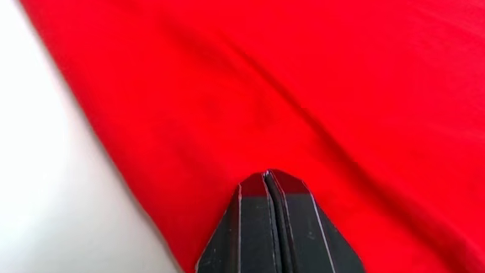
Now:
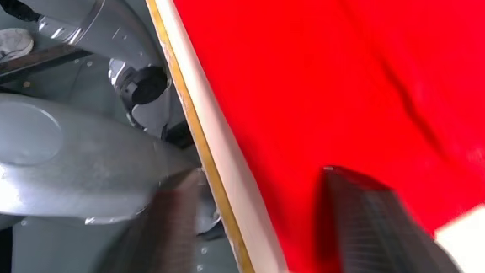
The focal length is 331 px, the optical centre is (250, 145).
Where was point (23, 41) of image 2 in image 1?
out of view
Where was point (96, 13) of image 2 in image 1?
out of view
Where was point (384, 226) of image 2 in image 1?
on the gripper
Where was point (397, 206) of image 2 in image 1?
on the gripper
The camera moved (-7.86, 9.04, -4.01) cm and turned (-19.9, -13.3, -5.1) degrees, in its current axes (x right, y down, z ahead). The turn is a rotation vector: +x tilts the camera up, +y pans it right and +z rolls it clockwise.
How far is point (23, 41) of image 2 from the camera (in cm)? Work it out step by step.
Same point in image 1: out of view, so can't triangulate
Depth by eye ~ 90.7 cm
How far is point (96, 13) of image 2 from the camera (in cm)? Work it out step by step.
Same point in image 1: out of view, so can't triangulate
Depth by eye ~ 41.5 cm
